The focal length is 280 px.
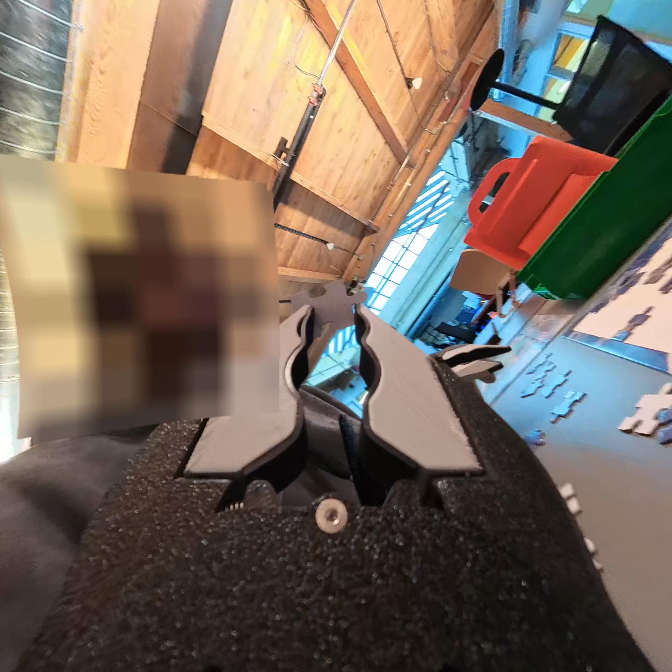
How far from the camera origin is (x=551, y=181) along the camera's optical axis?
2.230ft

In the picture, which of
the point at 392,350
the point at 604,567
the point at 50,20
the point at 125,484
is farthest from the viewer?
the point at 50,20

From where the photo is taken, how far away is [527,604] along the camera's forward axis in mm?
41

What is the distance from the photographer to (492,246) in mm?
771

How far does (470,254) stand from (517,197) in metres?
0.466

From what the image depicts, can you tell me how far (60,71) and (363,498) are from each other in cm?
190.7

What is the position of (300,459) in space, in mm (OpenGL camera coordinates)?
(-9, -33, -75)

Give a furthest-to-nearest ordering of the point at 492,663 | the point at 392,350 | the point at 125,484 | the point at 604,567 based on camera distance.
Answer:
1. the point at 604,567
2. the point at 392,350
3. the point at 125,484
4. the point at 492,663

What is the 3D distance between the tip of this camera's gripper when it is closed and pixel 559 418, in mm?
276

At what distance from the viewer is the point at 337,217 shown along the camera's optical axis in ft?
15.671

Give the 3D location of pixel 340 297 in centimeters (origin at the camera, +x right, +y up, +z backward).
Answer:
(0.2, 2.0, -14.8)

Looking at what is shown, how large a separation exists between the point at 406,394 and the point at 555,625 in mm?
50

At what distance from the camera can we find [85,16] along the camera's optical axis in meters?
1.277

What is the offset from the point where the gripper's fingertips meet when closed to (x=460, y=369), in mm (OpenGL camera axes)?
(153, -56, -193)

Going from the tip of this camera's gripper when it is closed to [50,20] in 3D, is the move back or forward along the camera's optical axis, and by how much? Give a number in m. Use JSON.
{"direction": "forward", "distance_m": 0.906}

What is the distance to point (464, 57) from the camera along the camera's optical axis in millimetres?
4255

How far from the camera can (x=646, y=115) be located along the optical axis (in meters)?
0.791

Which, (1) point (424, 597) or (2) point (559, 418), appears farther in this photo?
(2) point (559, 418)

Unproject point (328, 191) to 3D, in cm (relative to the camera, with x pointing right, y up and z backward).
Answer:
(-11.7, 214.1, -418.1)

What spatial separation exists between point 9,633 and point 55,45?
1.843m

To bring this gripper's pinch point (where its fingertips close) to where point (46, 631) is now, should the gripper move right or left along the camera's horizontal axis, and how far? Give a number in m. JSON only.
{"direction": "left", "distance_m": 0.043}

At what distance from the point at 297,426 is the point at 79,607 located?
0.046 metres

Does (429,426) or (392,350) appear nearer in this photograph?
(429,426)

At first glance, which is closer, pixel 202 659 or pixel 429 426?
pixel 202 659

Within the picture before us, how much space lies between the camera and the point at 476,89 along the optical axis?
2387mm

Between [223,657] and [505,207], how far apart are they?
0.915m

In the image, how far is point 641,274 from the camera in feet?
1.146
